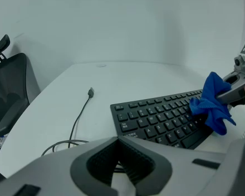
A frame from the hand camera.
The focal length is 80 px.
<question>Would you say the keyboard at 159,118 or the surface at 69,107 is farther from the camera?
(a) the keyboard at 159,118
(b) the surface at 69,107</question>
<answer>b</answer>
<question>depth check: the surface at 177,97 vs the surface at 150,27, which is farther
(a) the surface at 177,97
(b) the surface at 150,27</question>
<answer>b</answer>
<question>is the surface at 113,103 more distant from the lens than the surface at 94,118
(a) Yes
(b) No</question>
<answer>a</answer>
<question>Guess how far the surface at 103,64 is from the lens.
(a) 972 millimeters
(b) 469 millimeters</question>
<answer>b</answer>
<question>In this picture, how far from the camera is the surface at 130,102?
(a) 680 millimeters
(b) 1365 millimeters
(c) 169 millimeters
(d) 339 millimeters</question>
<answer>c</answer>
